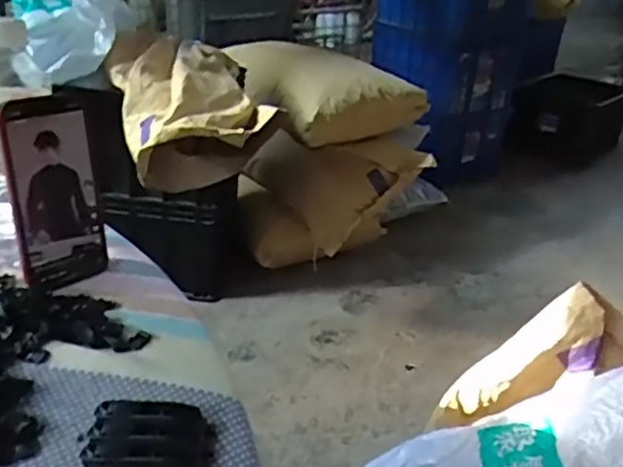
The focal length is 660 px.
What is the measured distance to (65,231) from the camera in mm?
561

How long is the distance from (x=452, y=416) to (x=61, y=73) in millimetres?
1332

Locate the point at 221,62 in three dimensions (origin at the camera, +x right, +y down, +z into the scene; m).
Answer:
(-0.272, -0.516, 1.983)

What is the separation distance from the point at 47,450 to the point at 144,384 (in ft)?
0.263

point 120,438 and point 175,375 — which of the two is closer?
point 120,438

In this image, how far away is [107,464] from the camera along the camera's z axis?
14.86 inches

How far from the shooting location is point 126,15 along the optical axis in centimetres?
196.8

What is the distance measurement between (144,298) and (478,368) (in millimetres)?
754

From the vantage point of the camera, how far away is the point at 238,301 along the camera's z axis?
6.705ft

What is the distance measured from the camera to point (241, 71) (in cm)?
219.8

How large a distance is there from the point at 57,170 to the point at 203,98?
1.281 meters

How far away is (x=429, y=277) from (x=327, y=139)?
59.0cm

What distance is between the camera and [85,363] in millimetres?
473

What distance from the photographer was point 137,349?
0.495 meters

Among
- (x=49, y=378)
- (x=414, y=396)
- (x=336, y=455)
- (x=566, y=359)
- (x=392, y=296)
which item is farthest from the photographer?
(x=392, y=296)

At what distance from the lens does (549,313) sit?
1.100 metres

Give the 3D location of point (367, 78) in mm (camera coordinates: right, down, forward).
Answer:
(192, -528, 2265)

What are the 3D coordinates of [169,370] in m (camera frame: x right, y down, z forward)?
(-0.103, 0.099, 0.474)

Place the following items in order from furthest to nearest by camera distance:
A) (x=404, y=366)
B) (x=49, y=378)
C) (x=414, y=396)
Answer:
(x=404, y=366) → (x=414, y=396) → (x=49, y=378)

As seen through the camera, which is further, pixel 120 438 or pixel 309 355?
pixel 309 355

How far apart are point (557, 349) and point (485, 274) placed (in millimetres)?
1257

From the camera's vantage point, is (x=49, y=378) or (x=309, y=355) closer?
(x=49, y=378)

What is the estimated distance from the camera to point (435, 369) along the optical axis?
5.975 feet
